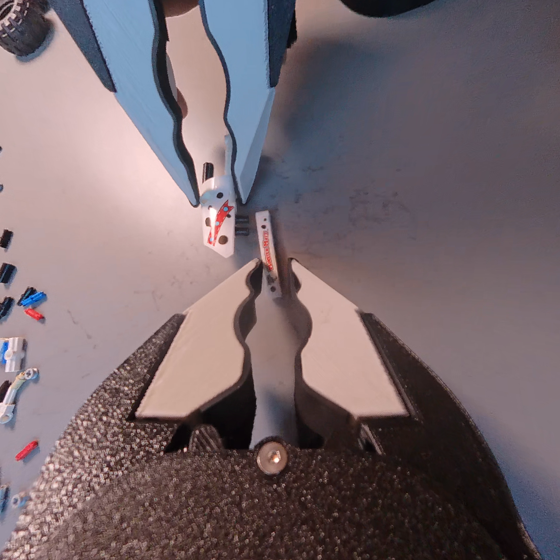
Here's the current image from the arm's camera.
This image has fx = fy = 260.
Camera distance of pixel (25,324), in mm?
~200 mm
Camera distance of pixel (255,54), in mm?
~118 mm
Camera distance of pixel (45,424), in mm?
~173 mm
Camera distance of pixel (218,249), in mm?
~154 mm
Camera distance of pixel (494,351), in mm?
~121 mm
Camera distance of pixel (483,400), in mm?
~118 mm
